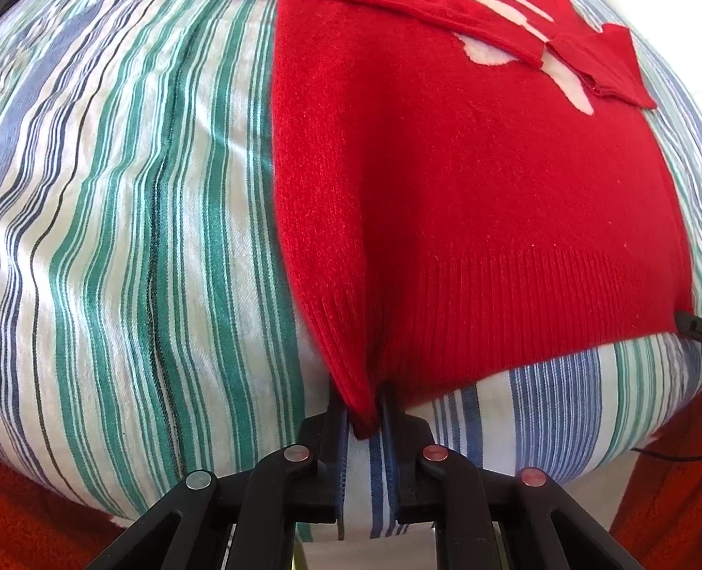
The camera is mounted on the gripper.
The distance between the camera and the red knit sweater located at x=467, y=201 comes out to 12 cm.
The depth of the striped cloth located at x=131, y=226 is 10 cm.
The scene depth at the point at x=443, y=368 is 10 cm.
